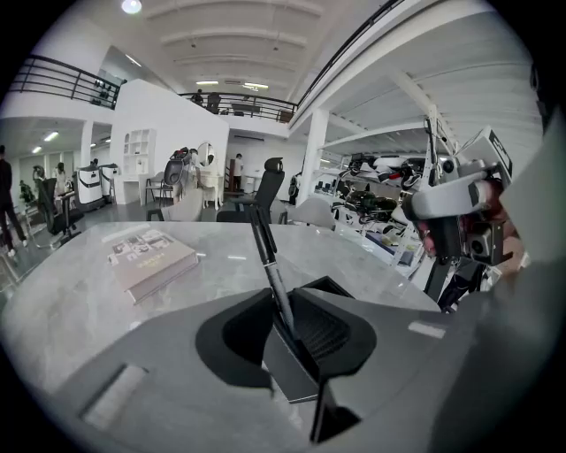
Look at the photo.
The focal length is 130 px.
In this image, the depth of the surface at (289, 165) is roughly 16.6 ft.
As the crow flies, the surface at (160, 214) to the surface at (288, 157) is 16.4 ft.
Taking depth into account, the surface at (289, 165) and the surface at (292, 155) are 1.3 ft apart.
Along the depth axis, the surface at (292, 155) lies beyond the surface at (315, 327) by 16.0 ft.
The surface at (361, 199) and the surface at (248, 190) are 15.4 ft apart.
The camera depth at the surface at (160, 214) is 2.8 ft.
The image puts the surface at (288, 157) at a depth of 16.3 ft.
Of the surface at (361, 199) and the surface at (248, 190), the more distant from the viewpoint is the surface at (248, 190).
